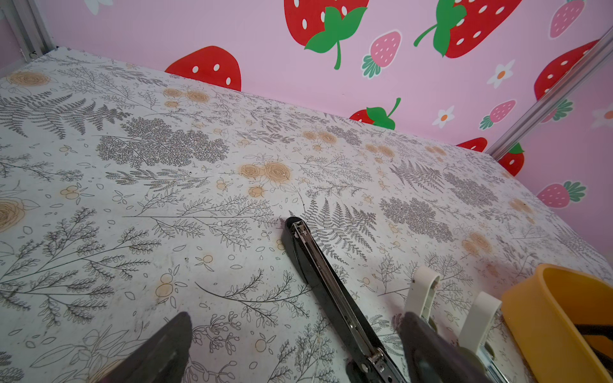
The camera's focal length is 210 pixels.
**what is distance of the surface at (x=359, y=169) to the camera
A: 26 inches
B: 6 inches
C: 10 inches
D: 16 inches**
D: 16 inches

**what is distance of the surface at (x=442, y=251) to the camera
A: 13 inches
B: 18 inches**
A: 13 inches

**what is distance of the surface at (x=225, y=78) to the camera
A: 10 inches
B: 19 inches**
B: 19 inches

